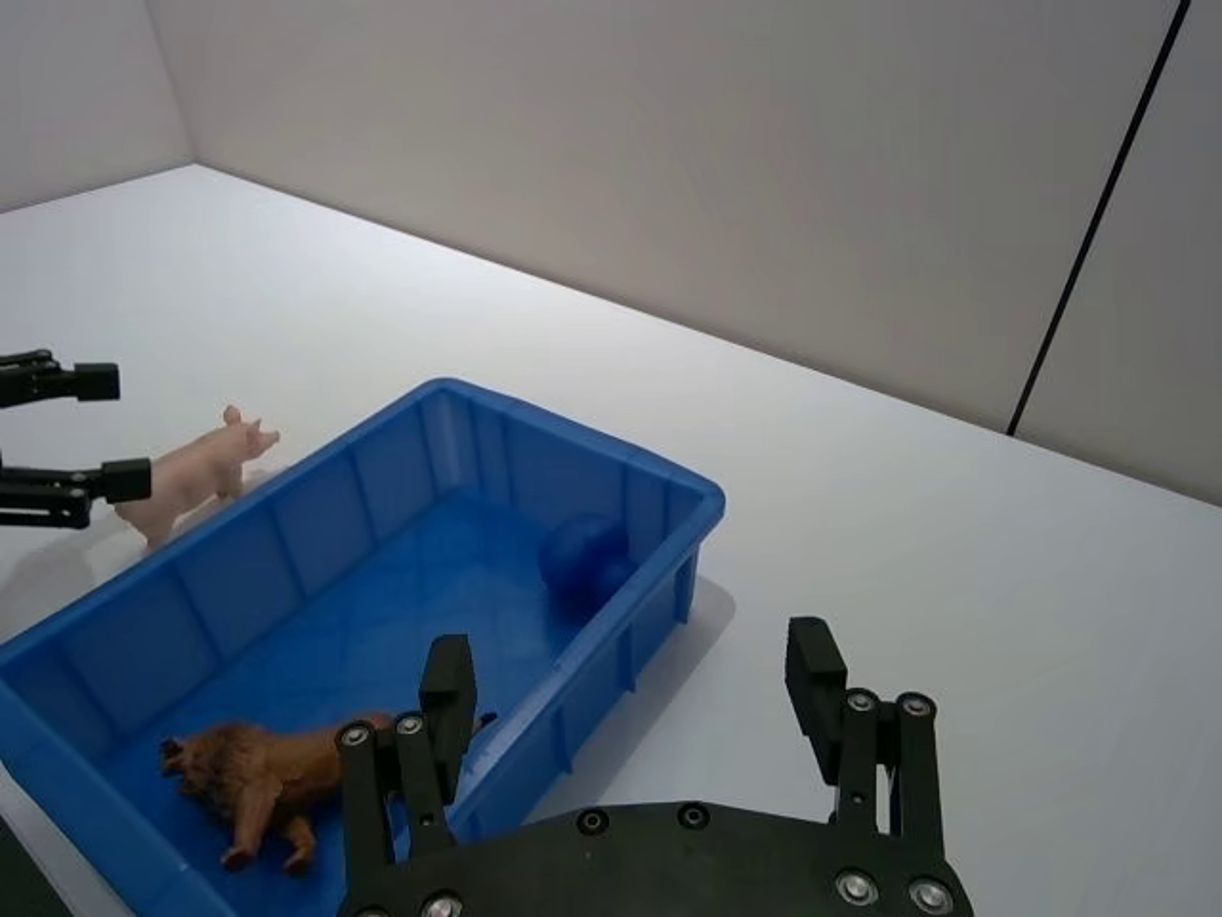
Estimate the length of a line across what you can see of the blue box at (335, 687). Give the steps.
Real span ≈ 25.0 cm
Opposite edges: (78, 848), (686, 470)
Apparent span = √((686 - 78)² + (848 - 470)²) = 716 px
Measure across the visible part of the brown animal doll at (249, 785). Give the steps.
Real span ≈ 4.9 cm
Opposite edges: (244, 867), (253, 724)
Apparent span = √((253 - 244)² + (867 - 724)²) = 143 px
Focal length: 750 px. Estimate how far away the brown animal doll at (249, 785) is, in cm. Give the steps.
Distance from the camera = focal length · real span / apparent span = 750 · 4.9 / 143 = 25.7 cm
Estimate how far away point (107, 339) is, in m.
0.589
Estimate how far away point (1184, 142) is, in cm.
36.6
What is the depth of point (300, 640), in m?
0.353
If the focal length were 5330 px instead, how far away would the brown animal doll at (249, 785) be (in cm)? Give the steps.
Distance from the camera = focal length · real span / apparent span = 5330 · 4.9 / 143 = 182.6 cm
